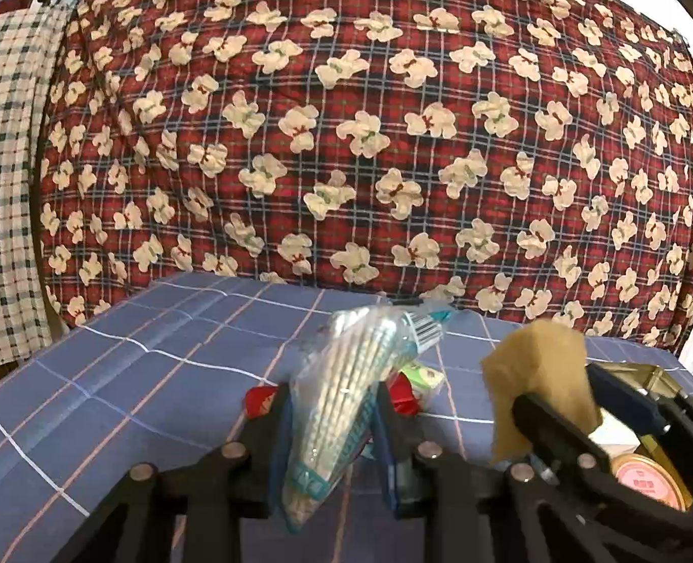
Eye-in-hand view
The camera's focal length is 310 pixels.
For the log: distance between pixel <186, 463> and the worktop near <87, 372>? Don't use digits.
six inches
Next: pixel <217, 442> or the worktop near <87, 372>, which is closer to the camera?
pixel <217, 442>
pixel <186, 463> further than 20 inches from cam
no
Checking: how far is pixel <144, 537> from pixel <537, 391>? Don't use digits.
six inches
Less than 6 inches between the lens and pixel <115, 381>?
no
